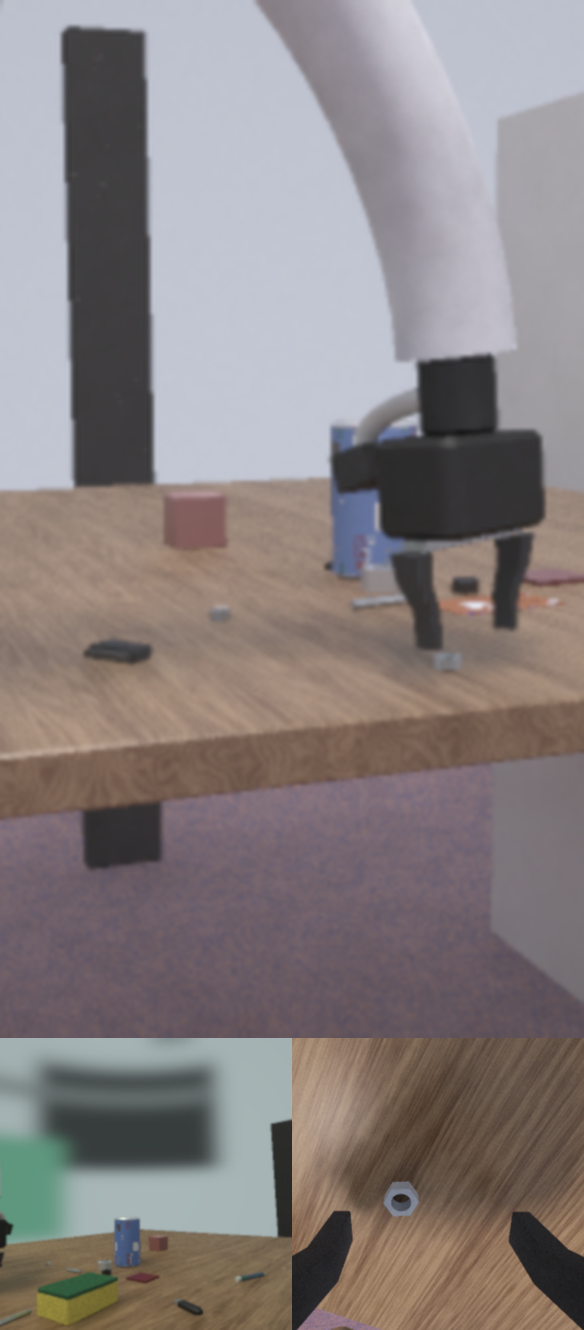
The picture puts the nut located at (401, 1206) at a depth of 10.8 cm.
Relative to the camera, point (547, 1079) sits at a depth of 9.3 cm.
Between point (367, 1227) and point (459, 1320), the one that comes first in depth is point (367, 1227).
